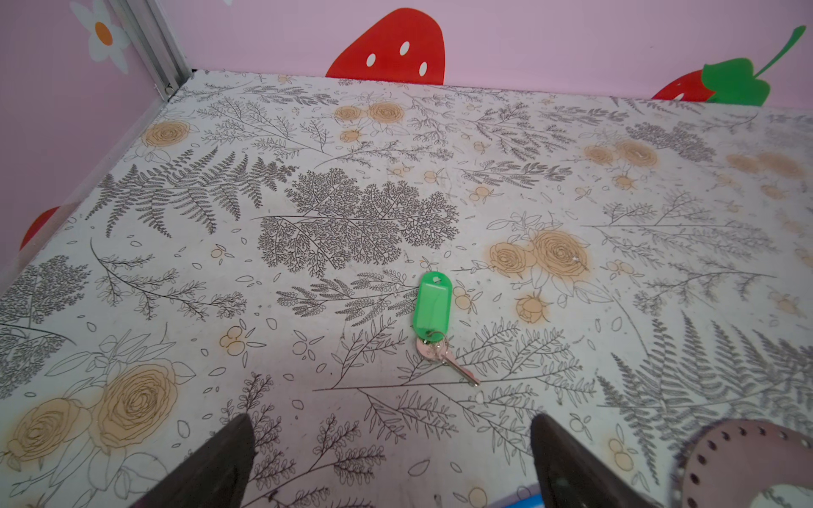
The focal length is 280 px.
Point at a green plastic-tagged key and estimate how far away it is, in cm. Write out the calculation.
Position in the image: (433, 307)
Endpoints: (428, 342), (438, 271)
Size in the image = sqrt((438 - 428)^2 + (342 - 271)^2) = 72 px
Real size: about 4.8 cm
Distance = focal length * real size / size in the image = 280 * 4.8 / 72 = 18.7 cm
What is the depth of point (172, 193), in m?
0.232
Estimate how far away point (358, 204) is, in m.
0.234
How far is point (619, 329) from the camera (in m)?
0.183
